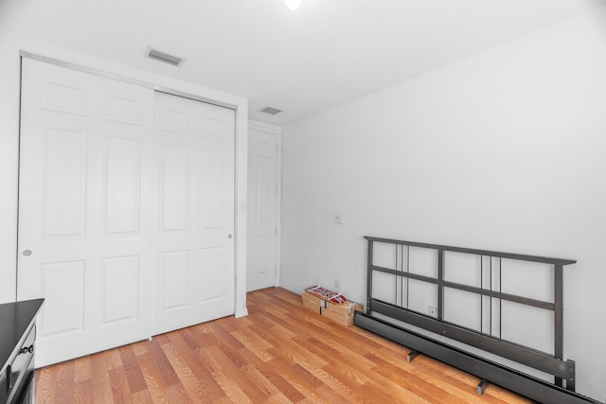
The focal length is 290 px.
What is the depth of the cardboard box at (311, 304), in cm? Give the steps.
Endpoints: (301, 295), (324, 306)
True size: about 31.0 cm
Apparent size = sqrt((324 - 301)^2 + (306 - 295)^2) = 25 px
Depth = focal length * true size / apparent size = 290 * 31.0 / 25 = 359.6 cm
